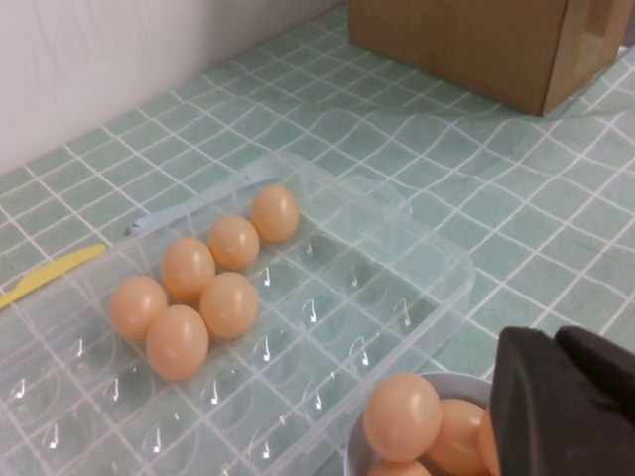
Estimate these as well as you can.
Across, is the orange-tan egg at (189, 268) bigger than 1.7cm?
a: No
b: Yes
b
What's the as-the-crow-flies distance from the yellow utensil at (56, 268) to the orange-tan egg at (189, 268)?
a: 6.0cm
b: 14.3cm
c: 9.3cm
b
